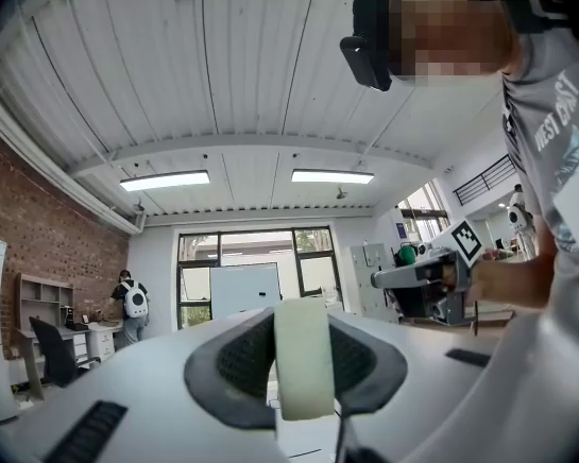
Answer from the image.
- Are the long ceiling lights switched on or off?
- The long ceiling lights are switched on.
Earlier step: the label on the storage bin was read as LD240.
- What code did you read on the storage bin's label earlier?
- The storage bin's label read LD240.
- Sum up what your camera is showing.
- It shows a pale block-like object between dark gripper fingers in a white-ceilinged workspace, with one person close by on the right and another further back on the left.
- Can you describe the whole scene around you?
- I'm in a bright room with a white ribbed ceiling, large dark-framed windows and a brick wall on the left. Someone in a grey T-shirt is close by on the right, holding a grey device with a black-and-white marker on it, while another person with a white backpack stands by the desks at the left. Right in front of me, a pale block-like object sits between two dark gripper fingers.
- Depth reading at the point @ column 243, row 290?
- 2.59 metres
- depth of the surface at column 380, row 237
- 3.95 metres
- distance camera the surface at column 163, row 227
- 3.01 metres
